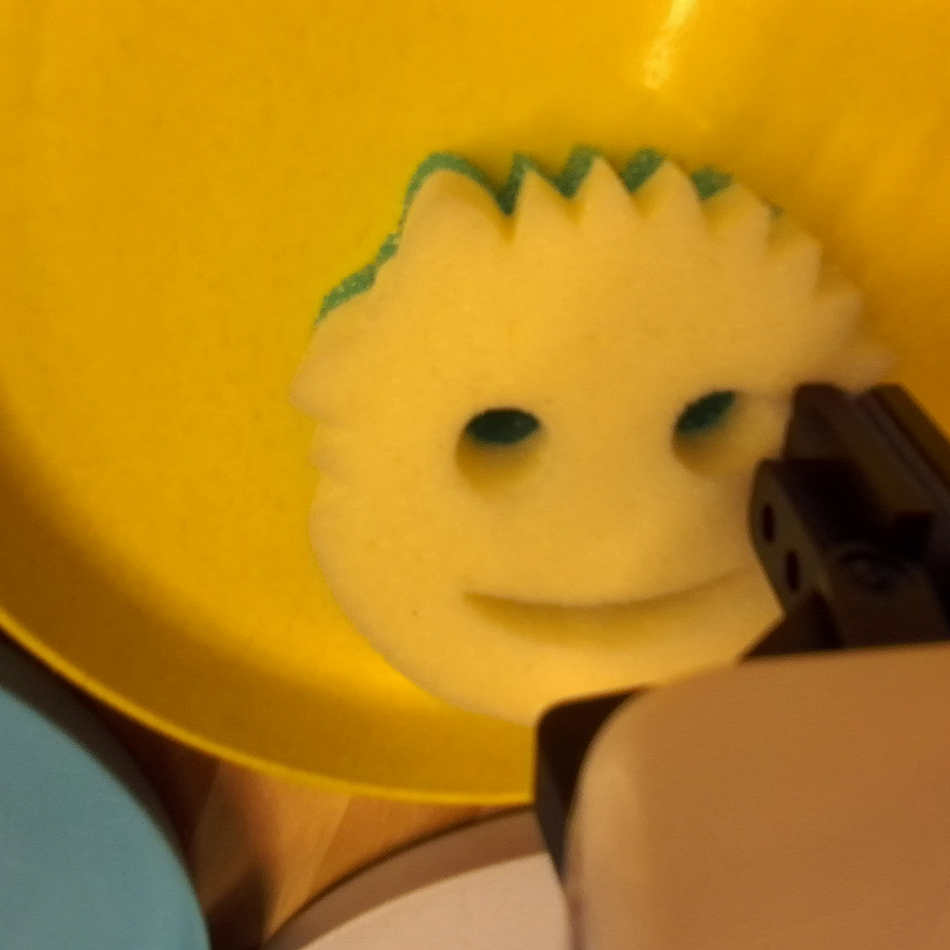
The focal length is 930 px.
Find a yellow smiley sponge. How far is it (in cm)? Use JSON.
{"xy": [574, 338], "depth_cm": 14.5}
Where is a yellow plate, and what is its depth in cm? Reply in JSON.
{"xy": [76, 183], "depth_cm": 15.9}
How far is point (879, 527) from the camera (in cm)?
11.9
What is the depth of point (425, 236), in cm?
13.6
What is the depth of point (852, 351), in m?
0.152
